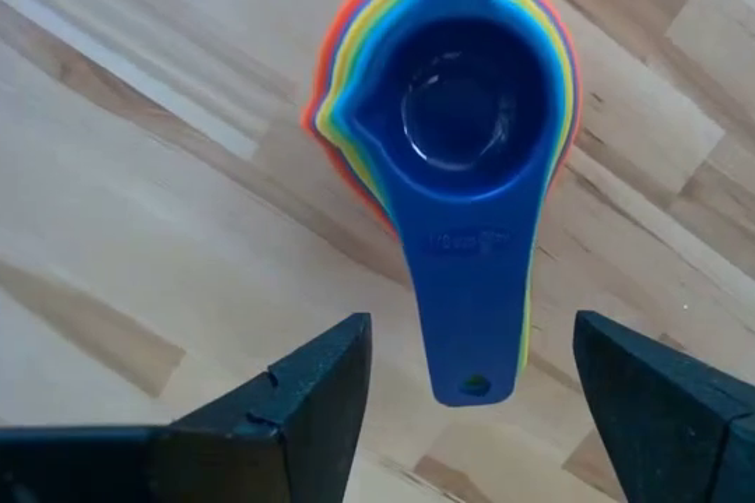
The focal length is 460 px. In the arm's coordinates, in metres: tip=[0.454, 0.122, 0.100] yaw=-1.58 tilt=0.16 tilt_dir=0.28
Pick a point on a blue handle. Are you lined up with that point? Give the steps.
Blue handle: pixel (460, 308)
Where the gripper would land: (472, 287)
Offset right in the picture ≈ -0.004 m
Offset up in the picture ≈ -0.008 m
Picture right, in the arm's axes = (cos(yaw), sin(yaw)) = (cos(-1.58), sin(-1.58)) = (-0.009, -1.000)
Picture up, in the arm's axes = (-sin(yaw), cos(yaw)) = (1.000, -0.009)
Move = offset right × picture right + offset up × picture up = -0.004 × (-0.009, -1.000) + (-0.008) × (1.000, -0.009) = (-0.008, 0.004) m
New position = tip + move = (0.454, 0.122) + (-0.008, 0.004) = (0.446, 0.126) m
Length of the move = √((-0.008)² + 0.004²) = 0.009 m
Lined up (within 0.02 m)? 0.009 < 0.02, so yes
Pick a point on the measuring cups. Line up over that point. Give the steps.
Measuring cups: pixel (448, 126)
Where the gripper would land: (472, 287)
Offset right in the picture ≈ -0.008 m
Offset up in the picture ≈ 0.050 m
Picture right, in the arm's axes = (cos(yaw), sin(yaw)) = (cos(-1.58), sin(-1.58)) = (-0.009, -1.000)
Picture up, in the arm's axes = (-sin(yaw), cos(yaw)) = (1.000, -0.009)
Move = offset right × picture right + offset up × picture up = -0.008 × (-0.009, -1.000) + 0.050 × (1.000, -0.009) = (0.050, 0.008) m
New position = tip + move = (0.454, 0.122) + (0.050, 0.008) = (0.504, 0.130) m
Length of the move = √(0.050² + 0.008²) = 0.051 m
Lined up already (within 0.02 m)? 0.051 ≥ 0.02, so no
